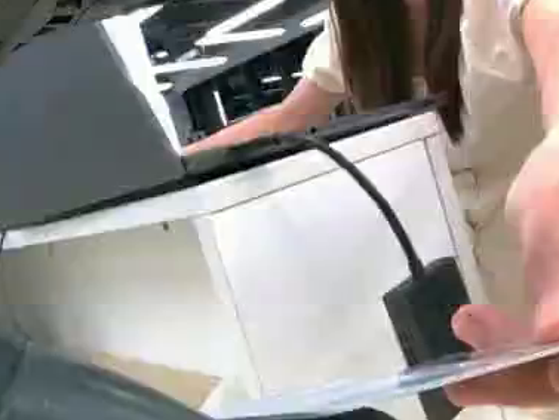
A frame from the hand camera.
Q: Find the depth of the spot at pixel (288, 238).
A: approximately 15.8in
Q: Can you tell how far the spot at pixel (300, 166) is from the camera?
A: approximately 16.0in
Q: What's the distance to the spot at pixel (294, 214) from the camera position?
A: approximately 15.9in
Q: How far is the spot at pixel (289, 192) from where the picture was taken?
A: approximately 15.8in
